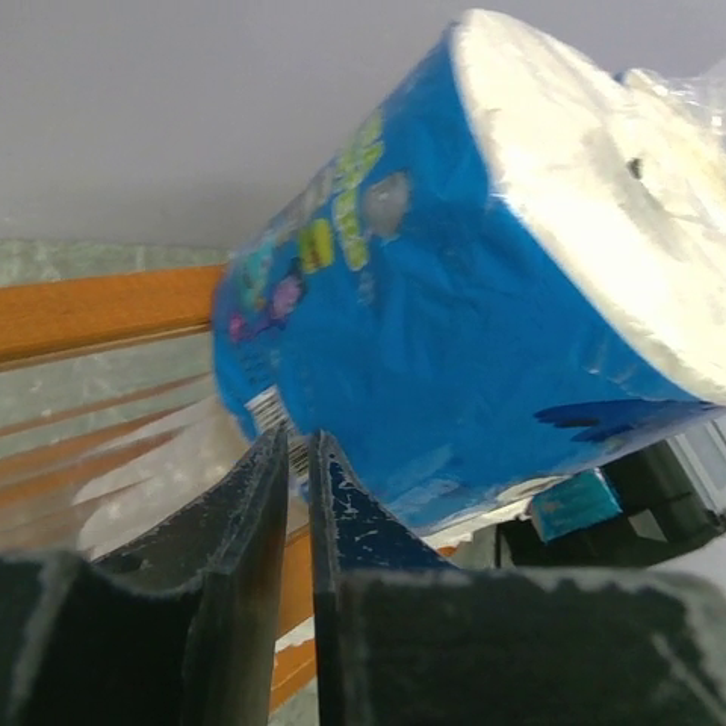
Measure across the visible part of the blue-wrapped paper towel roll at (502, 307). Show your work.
Real size ≈ 9.5 cm
Edges: (339, 153), (646, 442)
Apparent size = √((646 − 339)² + (442 − 153)²) = 422 px
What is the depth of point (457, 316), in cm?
12.8
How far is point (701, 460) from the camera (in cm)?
61.9
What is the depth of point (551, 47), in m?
0.154
